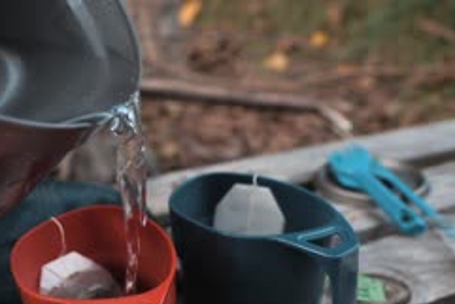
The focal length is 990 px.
Estimate the camera's range to the teal plastic utensil seen at (370, 182). Around 789 mm
